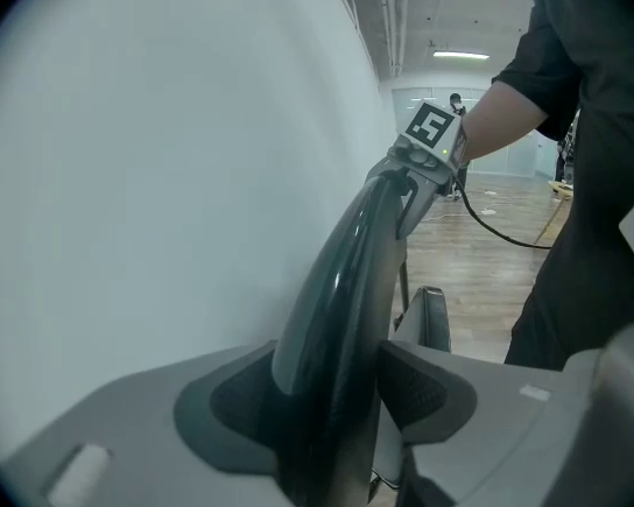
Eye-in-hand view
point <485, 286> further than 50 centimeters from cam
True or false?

True.

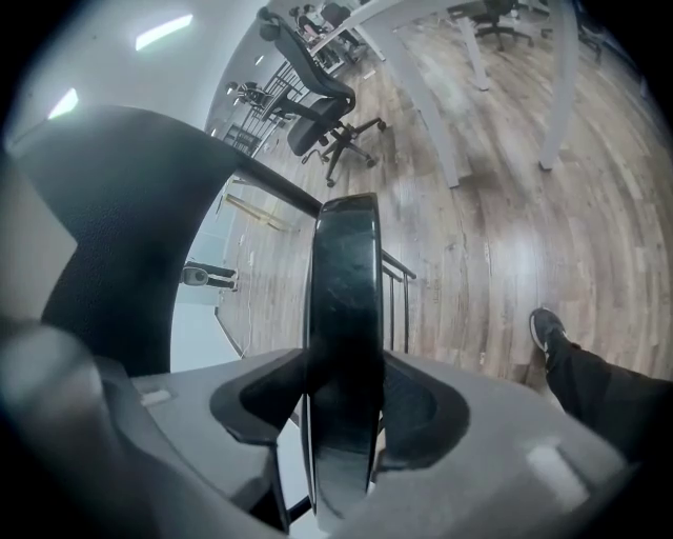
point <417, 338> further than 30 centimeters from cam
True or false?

True.

